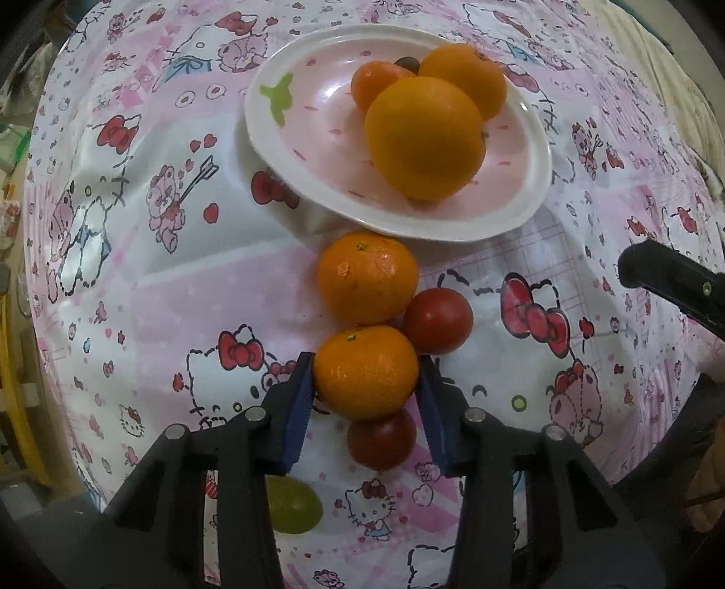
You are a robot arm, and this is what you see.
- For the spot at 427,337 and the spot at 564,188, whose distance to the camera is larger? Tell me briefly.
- The spot at 564,188, by depth.
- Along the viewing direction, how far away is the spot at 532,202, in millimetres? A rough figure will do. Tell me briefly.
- Depth: 132 mm.
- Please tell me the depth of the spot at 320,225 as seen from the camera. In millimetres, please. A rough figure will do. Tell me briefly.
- 135 mm.
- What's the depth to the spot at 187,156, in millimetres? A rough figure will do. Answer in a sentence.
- I'd estimate 120 mm.
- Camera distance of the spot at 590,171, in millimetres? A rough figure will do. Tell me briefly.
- Maybe 169 mm.
